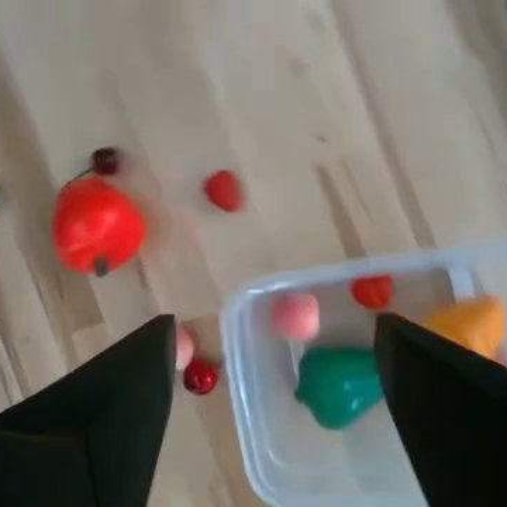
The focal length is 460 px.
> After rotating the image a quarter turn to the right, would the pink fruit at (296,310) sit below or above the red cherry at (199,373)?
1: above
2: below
2
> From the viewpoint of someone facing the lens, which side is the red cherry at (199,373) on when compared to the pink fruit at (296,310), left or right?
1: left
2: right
2
